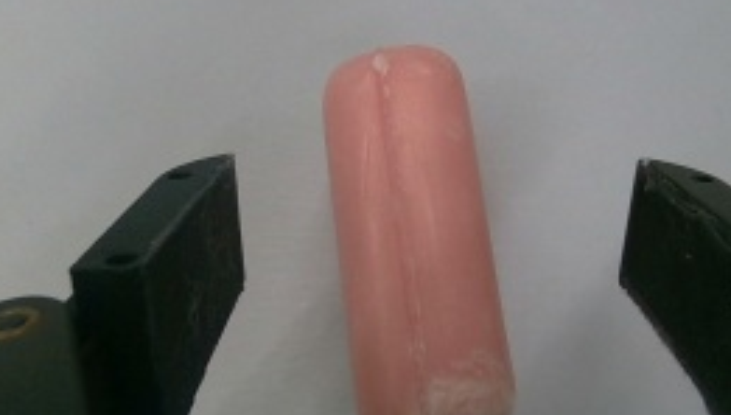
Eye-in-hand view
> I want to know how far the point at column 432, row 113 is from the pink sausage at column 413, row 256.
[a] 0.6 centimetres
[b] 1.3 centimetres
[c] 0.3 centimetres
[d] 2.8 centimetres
d
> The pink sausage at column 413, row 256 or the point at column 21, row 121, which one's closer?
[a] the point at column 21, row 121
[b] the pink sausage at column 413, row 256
b
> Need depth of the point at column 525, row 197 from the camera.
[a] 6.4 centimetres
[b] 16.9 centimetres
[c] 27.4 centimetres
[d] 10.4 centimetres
b
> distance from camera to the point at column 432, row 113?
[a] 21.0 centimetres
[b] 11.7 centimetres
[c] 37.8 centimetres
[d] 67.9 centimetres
b
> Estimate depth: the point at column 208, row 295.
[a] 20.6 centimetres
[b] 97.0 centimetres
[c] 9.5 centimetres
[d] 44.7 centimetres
c
